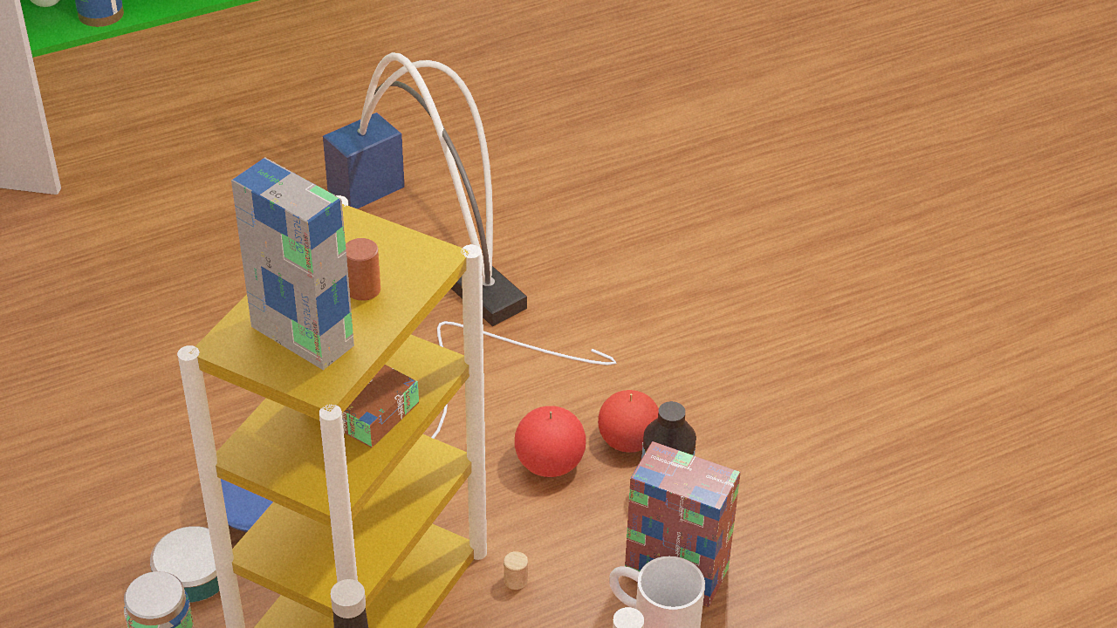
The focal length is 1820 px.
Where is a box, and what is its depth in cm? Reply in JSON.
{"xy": [682, 513], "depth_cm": 189.2}
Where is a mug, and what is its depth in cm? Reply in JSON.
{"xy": [664, 590], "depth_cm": 195.4}
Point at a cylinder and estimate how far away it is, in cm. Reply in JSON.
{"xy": [516, 570], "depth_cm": 196.4}
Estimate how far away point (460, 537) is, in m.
2.018
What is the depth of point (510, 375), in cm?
222.9
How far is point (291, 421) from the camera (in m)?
1.751
